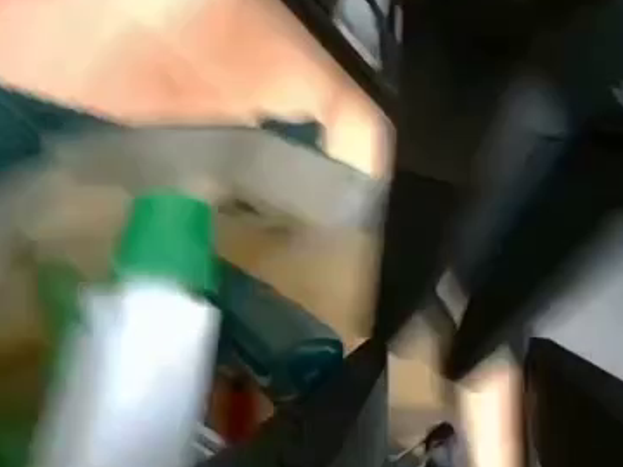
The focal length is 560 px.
Say whether the point at <506, 332> is located less than 60 millimetres from the camera that shot this. (yes/no)
=> No.
The point at <341, 426> and the point at <364, 16>: which is further from the camera?
=> the point at <364, 16>
How far off is the point at <376, 381> from whoever took this picture, in mm?
=> Depth: 84 millimetres.
Please compare the point at <464, 198> and the point at <504, 377> and say which is nearer to the camera.
=> The nearer one is the point at <464, 198>.
How far is the point at <468, 115> from me, looking through this camera, in mm?
=> Roughly 109 millimetres from the viewpoint.
Between the point at <364, 16> and the point at <468, 115>, how far is it, in mm?
=> The distance is about 375 millimetres.
Estimate, in the real 3D scene, the distance from the point at <506, 332> to the point at <376, 381>. (in mm)
=> That's roughly 53 millimetres.
